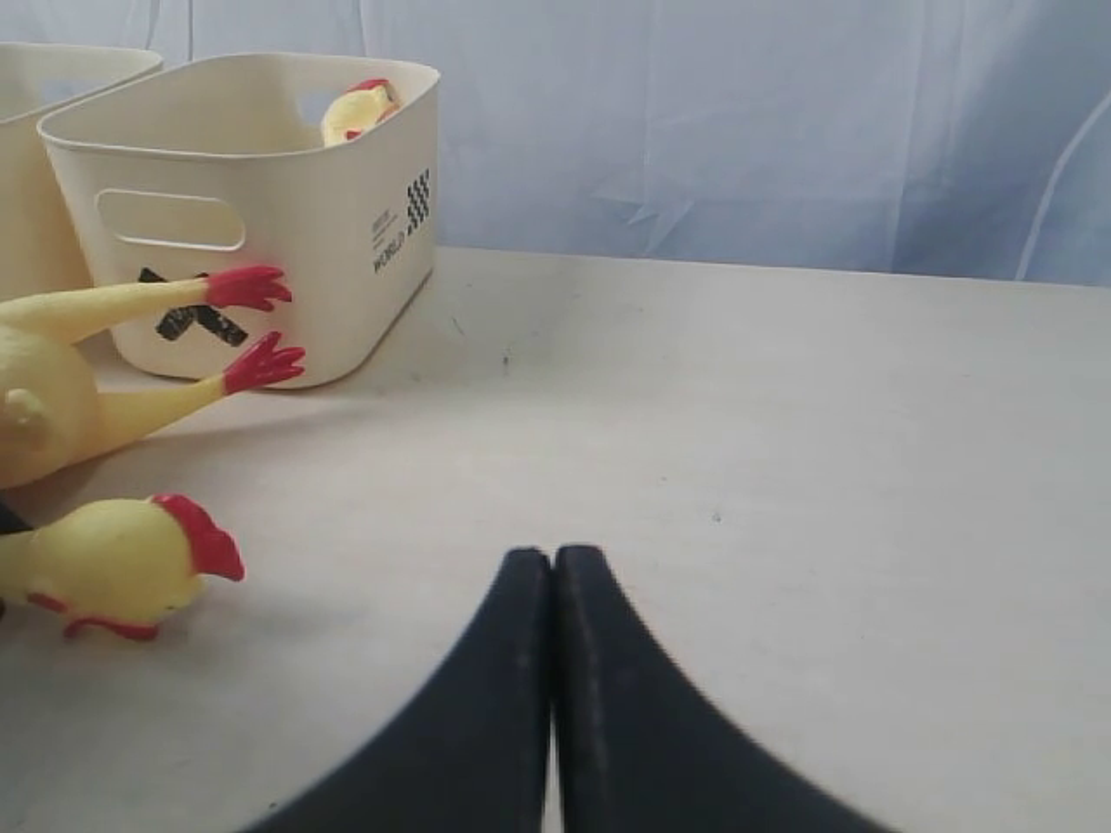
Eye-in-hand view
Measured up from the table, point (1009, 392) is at 0 cm.
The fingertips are 18 cm off the table.
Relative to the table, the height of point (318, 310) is 5 cm.
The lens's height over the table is 27 cm.
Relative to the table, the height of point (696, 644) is 0 cm.
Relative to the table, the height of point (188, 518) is 5 cm.
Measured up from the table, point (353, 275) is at 6 cm.
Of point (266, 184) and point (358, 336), point (266, 184) is higher.
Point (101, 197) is 11 cm above the table.
